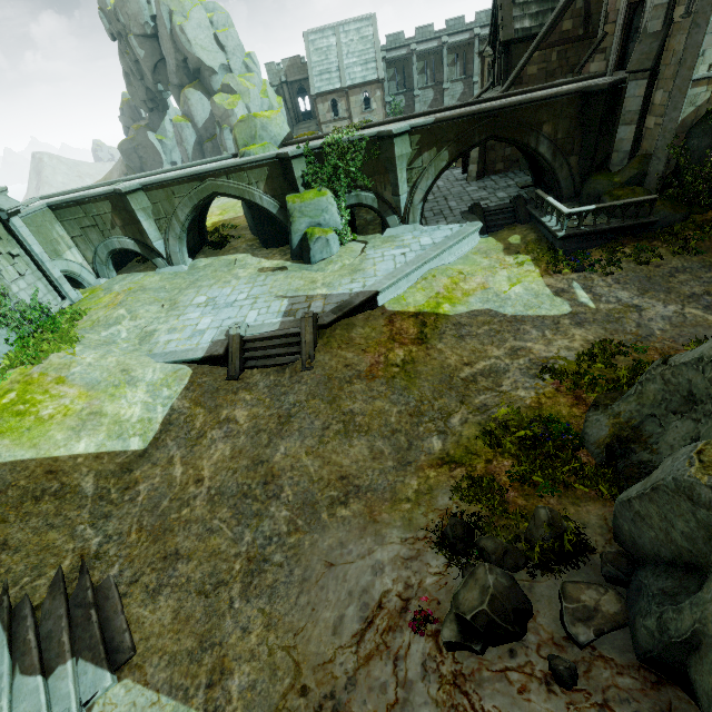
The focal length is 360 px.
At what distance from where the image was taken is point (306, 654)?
6.52 meters

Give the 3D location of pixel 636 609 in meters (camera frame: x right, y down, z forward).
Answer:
(3.67, 3.31, 4.65)

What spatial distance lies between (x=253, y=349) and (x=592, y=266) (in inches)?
581

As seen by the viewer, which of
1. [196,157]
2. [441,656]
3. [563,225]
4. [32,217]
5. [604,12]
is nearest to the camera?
[441,656]

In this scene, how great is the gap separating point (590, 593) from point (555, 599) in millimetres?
531

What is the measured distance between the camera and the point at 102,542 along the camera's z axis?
30.0 ft

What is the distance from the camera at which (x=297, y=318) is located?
14.5m

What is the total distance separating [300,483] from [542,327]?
10.2m

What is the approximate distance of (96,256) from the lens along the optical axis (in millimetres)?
21766

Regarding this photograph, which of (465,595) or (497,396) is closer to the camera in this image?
(465,595)

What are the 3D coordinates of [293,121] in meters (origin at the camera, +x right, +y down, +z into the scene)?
(-8.51, -31.72, 48.22)

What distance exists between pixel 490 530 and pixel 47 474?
1203 centimetres

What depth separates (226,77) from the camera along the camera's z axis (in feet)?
135

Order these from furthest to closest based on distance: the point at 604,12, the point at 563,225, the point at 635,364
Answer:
the point at 604,12 → the point at 563,225 → the point at 635,364

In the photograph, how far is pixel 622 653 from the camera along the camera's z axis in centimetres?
453

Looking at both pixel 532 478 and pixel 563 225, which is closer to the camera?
pixel 532 478

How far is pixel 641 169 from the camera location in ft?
52.9

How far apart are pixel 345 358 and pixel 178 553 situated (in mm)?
7606

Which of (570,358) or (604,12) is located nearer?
(570,358)

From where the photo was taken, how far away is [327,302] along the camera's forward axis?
15.2 m

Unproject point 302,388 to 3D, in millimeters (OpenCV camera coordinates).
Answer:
(-1886, 1147, 12445)

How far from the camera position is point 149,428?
11.9 m

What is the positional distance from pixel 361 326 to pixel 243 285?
7607 mm
